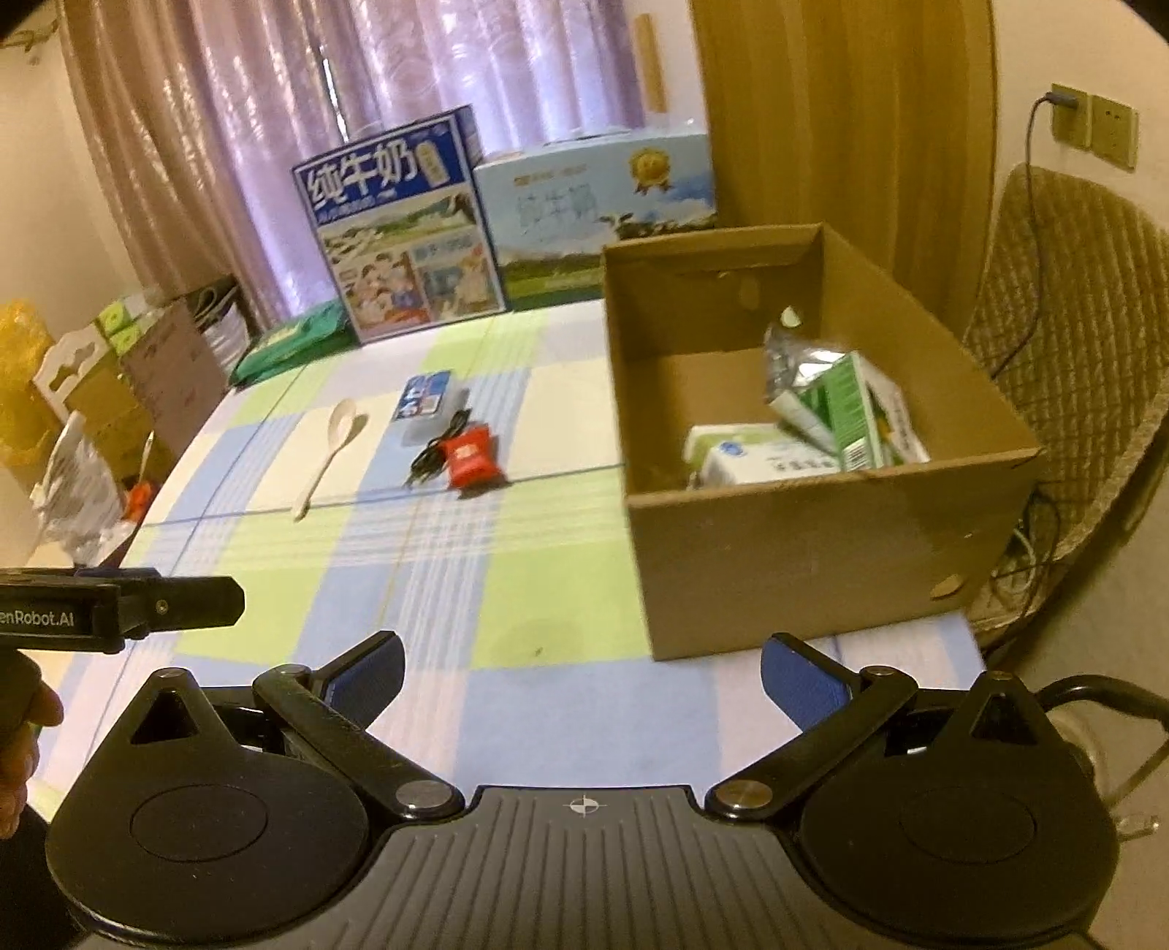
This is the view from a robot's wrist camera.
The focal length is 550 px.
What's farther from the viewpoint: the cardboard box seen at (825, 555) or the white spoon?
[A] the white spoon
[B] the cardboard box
[A] the white spoon
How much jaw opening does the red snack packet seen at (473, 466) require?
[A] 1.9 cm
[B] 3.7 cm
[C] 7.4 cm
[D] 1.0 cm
[B] 3.7 cm
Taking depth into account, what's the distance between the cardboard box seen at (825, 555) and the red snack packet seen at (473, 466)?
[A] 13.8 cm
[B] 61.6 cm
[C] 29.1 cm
[C] 29.1 cm
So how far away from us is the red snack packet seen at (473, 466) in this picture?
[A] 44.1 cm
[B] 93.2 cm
[A] 44.1 cm
